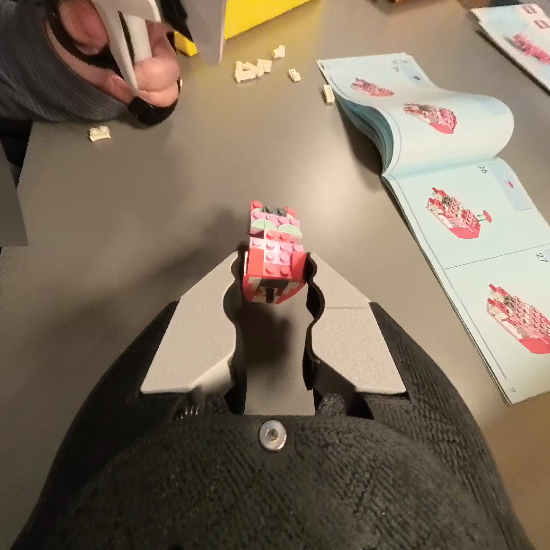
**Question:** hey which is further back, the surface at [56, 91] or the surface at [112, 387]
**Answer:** the surface at [56, 91]

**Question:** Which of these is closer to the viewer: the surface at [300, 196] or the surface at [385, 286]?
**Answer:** the surface at [385, 286]

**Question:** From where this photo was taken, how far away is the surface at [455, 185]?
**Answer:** roughly 21.4 cm

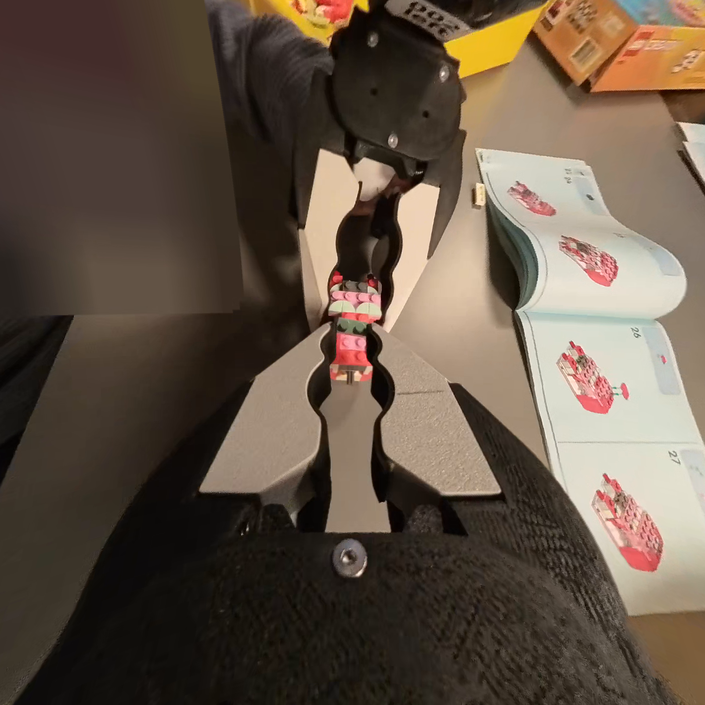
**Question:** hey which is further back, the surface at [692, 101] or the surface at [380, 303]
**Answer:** the surface at [692, 101]

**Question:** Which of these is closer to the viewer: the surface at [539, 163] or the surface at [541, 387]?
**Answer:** the surface at [541, 387]

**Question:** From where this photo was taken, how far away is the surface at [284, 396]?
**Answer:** roughly 9.0 cm

